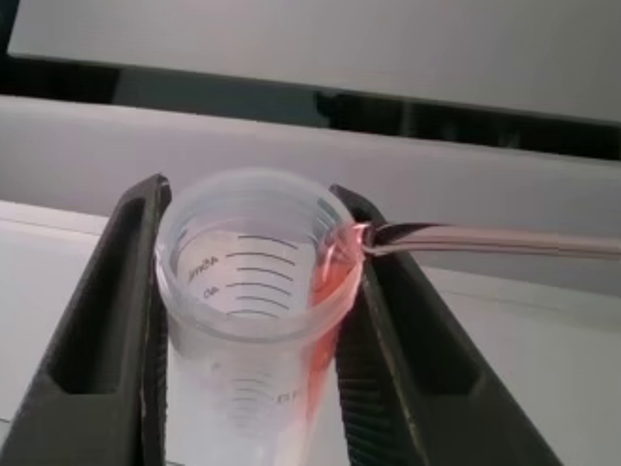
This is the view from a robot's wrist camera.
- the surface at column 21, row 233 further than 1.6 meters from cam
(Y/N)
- N
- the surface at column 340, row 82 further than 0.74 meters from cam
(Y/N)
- Y
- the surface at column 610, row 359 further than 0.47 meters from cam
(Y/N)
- Y
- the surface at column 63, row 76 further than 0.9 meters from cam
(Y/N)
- Y
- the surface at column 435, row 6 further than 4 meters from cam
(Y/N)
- N
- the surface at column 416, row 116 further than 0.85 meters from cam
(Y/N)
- Y
